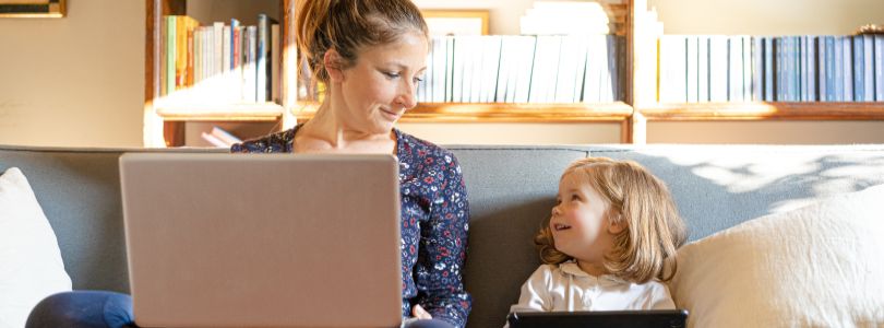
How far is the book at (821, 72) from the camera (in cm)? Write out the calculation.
Edge pixels: (821, 35), (821, 101)
Actual span ≈ 17.6 cm
Span in the image = 101 - 35 = 66 px
Focal length ≈ 900 px
Depth = focal length * actual span / span in the image = 900 * 17.6 / 66 = 240.0 cm
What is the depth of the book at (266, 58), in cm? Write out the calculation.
Edge pixels: (265, 14), (263, 102)
Actual span ≈ 24.7 cm
Span in the image = sqrt((265 - 263)^2 + (102 - 14)^2) = 88 px
Depth = focal length * actual span / span in the image = 900 * 24.7 / 88 = 252.6 cm
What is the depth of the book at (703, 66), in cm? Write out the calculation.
Edge pixels: (703, 38), (703, 102)
Actual span ≈ 17.5 cm
Span in the image = 102 - 38 = 64 px
Depth = focal length * actual span / span in the image = 900 * 17.5 / 64 = 246.1 cm
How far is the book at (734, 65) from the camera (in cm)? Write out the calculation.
Edge pixels: (733, 37), (734, 100)
Actual span ≈ 17.2 cm
Span in the image = sqrt((734 - 733)^2 + (100 - 37)^2) = 63 px
Depth = focal length * actual span / span in the image = 900 * 17.2 / 63 = 245.7 cm
